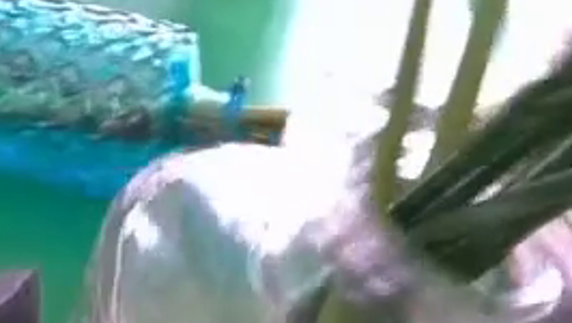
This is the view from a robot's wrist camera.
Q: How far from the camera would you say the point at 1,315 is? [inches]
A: approx. 3.5 in
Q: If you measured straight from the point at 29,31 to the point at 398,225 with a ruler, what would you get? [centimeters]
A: approx. 13.2 cm
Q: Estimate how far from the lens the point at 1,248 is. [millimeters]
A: approx. 187 mm
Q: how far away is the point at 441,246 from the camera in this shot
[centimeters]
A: approx. 8.3 cm
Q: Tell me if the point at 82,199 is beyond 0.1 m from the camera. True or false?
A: true
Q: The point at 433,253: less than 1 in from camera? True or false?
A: false
